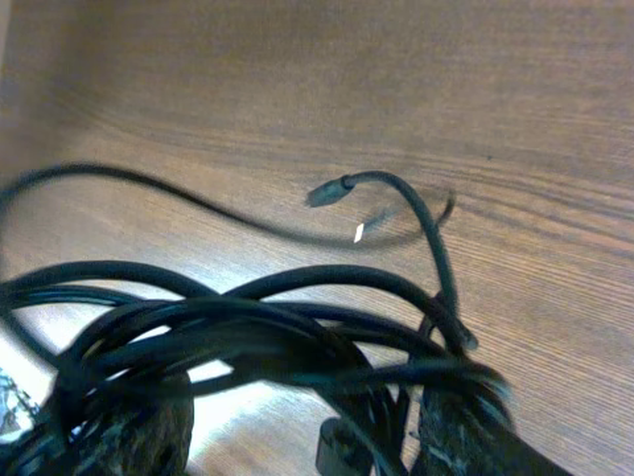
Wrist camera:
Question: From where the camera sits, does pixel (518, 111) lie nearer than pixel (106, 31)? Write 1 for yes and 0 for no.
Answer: 1

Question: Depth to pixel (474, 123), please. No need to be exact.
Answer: That's 288 millimeters.

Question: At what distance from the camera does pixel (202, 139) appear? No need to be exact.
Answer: Approximately 427 millimeters.

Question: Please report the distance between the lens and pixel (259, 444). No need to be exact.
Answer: I'd say 375 millimeters.

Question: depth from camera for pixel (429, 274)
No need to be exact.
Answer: Close to 300 millimeters.

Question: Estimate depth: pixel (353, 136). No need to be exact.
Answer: Maybe 337 millimeters.

